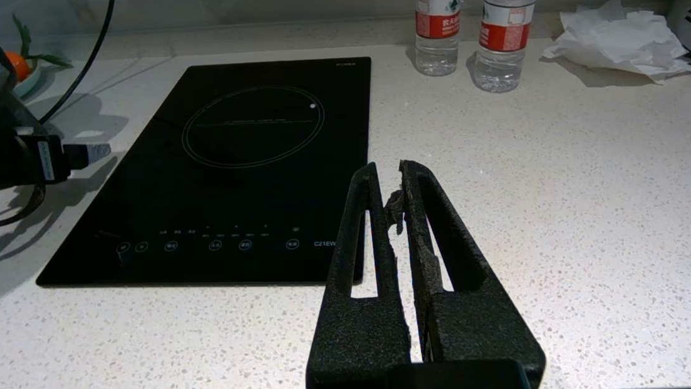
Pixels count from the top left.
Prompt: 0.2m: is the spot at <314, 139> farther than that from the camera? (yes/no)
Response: Yes

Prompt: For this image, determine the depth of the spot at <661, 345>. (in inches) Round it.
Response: 12

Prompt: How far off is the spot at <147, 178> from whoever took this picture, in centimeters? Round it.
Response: 49

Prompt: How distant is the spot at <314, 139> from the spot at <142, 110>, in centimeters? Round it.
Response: 28

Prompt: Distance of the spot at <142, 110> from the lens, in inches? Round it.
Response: 24

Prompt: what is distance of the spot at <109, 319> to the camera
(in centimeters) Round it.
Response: 36

